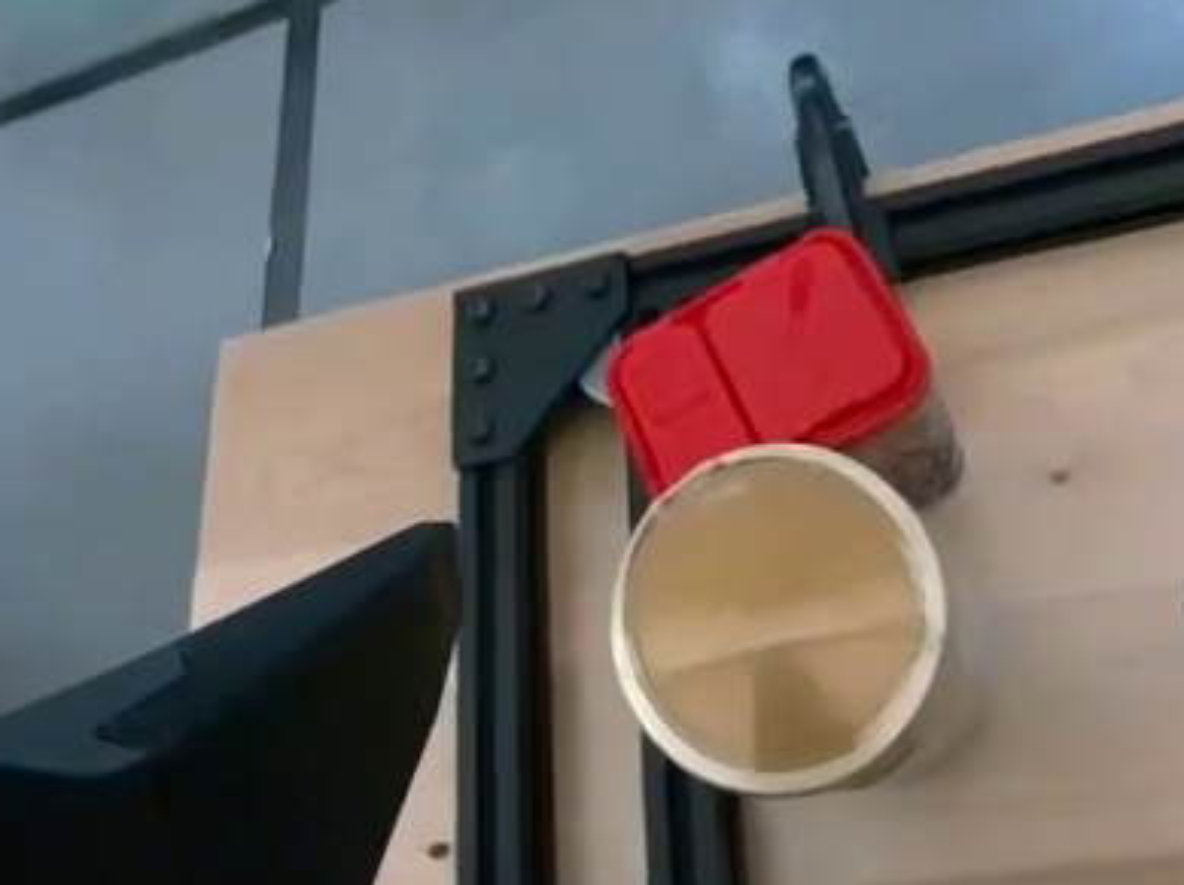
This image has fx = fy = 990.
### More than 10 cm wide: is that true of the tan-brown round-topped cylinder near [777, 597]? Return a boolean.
false

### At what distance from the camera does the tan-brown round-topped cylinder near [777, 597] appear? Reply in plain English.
Approximately 16.7 cm.

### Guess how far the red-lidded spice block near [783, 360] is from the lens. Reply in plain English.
The depth is 21.0 cm.

